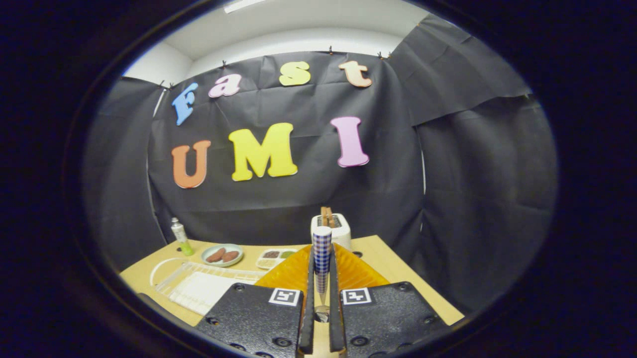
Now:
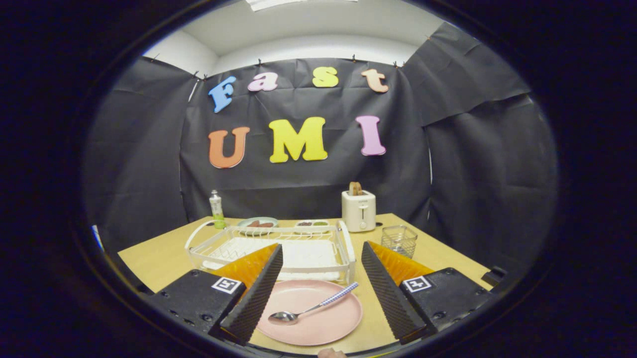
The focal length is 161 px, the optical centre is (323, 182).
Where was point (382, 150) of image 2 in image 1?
[364, 159]
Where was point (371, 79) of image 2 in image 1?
[351, 72]
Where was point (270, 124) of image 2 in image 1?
[230, 136]
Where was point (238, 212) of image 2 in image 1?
[208, 235]
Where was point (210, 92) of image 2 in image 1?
[173, 103]
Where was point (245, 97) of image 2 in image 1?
[206, 105]
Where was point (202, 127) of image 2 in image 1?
[166, 143]
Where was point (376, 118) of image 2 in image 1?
[356, 119]
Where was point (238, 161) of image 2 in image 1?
[201, 180]
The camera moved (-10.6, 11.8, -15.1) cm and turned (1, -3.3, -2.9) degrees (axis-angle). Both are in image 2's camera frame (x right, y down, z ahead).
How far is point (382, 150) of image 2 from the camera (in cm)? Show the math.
Same point in image 1: (364, 159)
Lens distortion: too large to triangulate
Estimated depth ~ 93.8 cm
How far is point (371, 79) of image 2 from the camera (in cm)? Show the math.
Same point in image 1: (351, 72)
Lens distortion: too large to triangulate
Estimated depth ~ 93.5 cm
